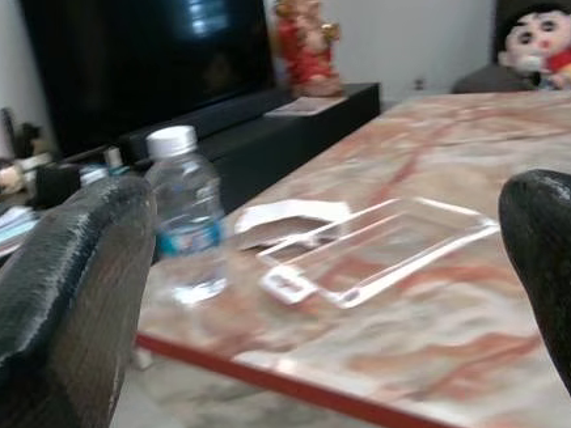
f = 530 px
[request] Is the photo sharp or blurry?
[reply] The photo is rather blurry, with soft edges on the objects on the table.
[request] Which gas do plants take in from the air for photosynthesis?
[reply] Carbon dioxide
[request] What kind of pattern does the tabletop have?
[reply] A marbled pattern
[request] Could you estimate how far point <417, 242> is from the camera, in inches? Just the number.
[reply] 18.0
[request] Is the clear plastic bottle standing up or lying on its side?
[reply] It is standing upright with its cap on.
